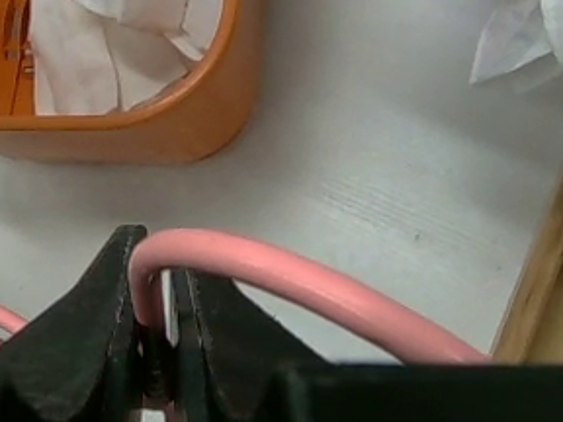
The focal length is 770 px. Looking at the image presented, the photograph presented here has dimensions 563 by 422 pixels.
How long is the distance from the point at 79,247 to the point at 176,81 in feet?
0.505

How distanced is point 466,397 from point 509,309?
0.524 meters

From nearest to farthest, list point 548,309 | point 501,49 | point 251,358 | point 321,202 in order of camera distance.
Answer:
point 251,358 → point 501,49 → point 548,309 → point 321,202

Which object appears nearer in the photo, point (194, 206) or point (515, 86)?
point (515, 86)

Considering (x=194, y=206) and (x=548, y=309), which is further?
(x=194, y=206)

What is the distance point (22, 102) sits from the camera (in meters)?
0.606

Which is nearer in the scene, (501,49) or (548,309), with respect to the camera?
(501,49)

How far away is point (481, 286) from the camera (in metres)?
0.542

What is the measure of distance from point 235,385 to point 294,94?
0.526 metres

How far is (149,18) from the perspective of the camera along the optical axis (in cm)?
48.9

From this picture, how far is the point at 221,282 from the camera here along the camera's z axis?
11.0cm

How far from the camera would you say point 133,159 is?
0.554 metres

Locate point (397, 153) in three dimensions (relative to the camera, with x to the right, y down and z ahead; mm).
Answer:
(81, -42, 568)

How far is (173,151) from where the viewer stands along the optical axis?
526mm

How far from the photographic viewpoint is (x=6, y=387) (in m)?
0.034

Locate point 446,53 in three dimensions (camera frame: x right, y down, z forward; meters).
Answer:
(0.119, -0.115, 0.576)

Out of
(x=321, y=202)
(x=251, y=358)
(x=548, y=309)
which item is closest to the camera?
(x=251, y=358)

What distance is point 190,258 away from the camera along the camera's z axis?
10.1 cm

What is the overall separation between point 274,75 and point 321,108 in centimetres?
4.6

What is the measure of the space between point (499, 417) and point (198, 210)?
553mm

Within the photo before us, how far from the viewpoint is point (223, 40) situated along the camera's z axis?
1.389 ft

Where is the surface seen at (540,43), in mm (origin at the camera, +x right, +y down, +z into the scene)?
(111, -73, 348)

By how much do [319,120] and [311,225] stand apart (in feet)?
0.262
